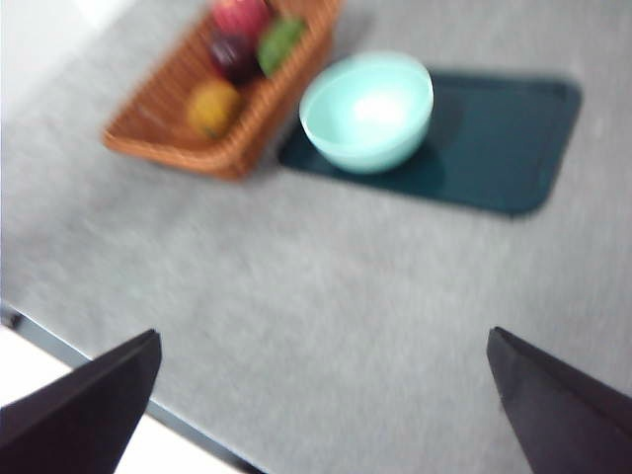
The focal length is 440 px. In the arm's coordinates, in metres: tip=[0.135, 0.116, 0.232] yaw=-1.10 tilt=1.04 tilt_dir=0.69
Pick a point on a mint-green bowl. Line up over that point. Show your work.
Mint-green bowl: pixel (367, 108)
Spot straight below the gripper: (439, 469)
Gap right in the picture: about -0.018 m
Gap up in the picture: about 0.319 m
Picture right, in the arm's axes = (cos(yaw), sin(yaw)) = (cos(-1.10), sin(-1.10)) = (0.454, -0.891)
Picture up, in the arm's axes = (-sin(yaw), cos(yaw)) = (0.891, 0.454)
Move = gap right * picture right + gap up * picture up = -0.018 * (0.454, -0.891) + 0.319 * (0.891, 0.454) = (0.276, 0.161) m
Target = tip + move = (0.135, 0.116) + (0.276, 0.161) = (0.411, 0.277) m
Distance to move = sqrt(0.276^2 + 0.161^2) = 0.320 m
Lined up to begin with (within 0.02 m)? 0.320 >= 0.02, so no
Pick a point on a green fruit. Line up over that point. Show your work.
Green fruit: pixel (279, 39)
Spot straight below the gripper: (439, 469)
Gap right in the picture: about -0.101 m
Gap up in the picture: about 0.418 m
Picture right, in the arm's axes = (cos(yaw), sin(yaw)) = (cos(-1.10), sin(-1.10)) = (0.454, -0.891)
Picture up, in the arm's axes = (-sin(yaw), cos(yaw)) = (0.891, 0.454)
Move = gap right * picture right + gap up * picture up = -0.101 * (0.454, -0.891) + 0.418 * (0.891, 0.454) = (0.327, 0.280) m
Target = tip + move = (0.135, 0.116) + (0.327, 0.280) = (0.462, 0.396) m
Distance to move = sqrt(0.327^2 + 0.280^2) = 0.430 m
Lined up to begin with (within 0.02 m)? 0.430 >= 0.02, so no
